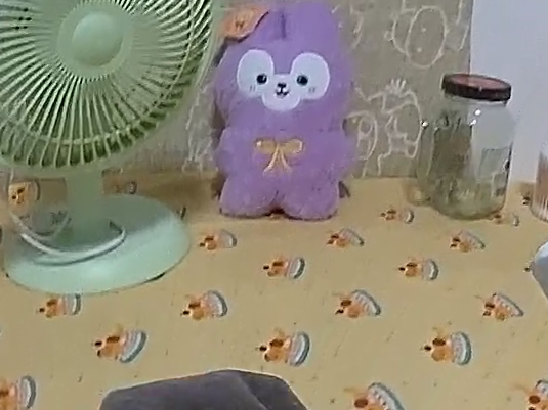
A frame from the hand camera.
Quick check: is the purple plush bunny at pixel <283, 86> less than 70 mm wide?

no

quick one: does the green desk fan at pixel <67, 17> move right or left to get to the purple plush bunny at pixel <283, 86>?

right

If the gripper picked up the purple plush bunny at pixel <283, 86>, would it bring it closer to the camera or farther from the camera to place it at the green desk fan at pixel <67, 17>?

closer

